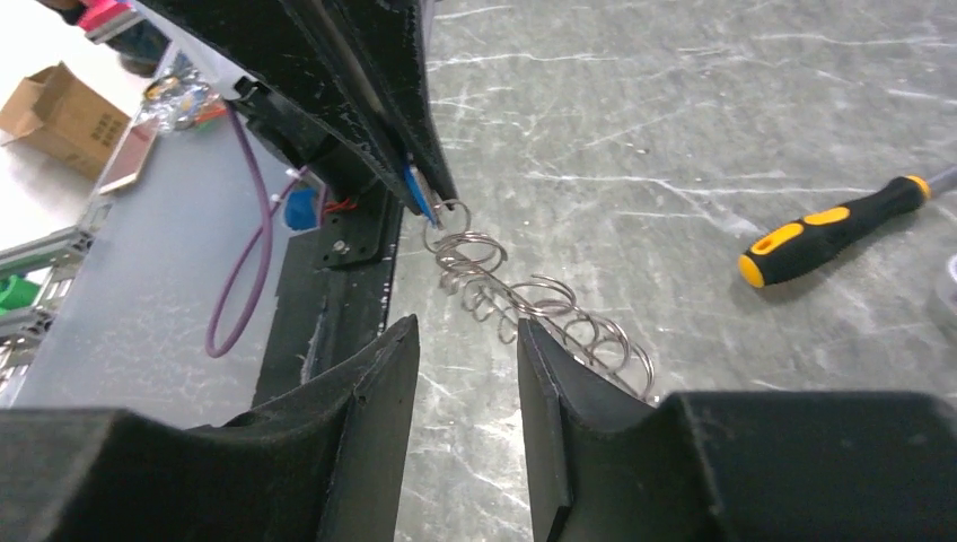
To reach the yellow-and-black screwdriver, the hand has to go right.
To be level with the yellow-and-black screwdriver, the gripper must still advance 9.8 cm.
